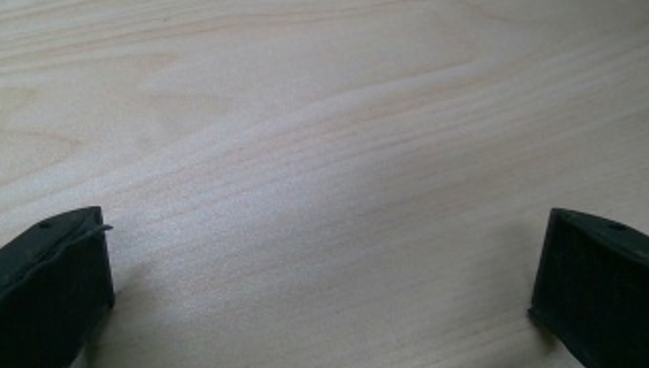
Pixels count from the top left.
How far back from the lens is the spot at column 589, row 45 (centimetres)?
The spot at column 589, row 45 is at a depth of 14.2 centimetres.

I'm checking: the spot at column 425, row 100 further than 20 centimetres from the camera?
No.

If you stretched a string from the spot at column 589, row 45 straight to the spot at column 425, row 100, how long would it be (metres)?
Straight-line distance, the spot at column 589, row 45 to the spot at column 425, row 100: 0.057 metres.

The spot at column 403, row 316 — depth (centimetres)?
The spot at column 403, row 316 has a depth from the camera of 9.7 centimetres.

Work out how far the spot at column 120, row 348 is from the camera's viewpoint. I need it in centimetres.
The depth of the spot at column 120, row 348 is 8.7 centimetres.

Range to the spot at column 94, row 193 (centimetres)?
The z-distance from the camera to the spot at column 94, row 193 is 10.4 centimetres.

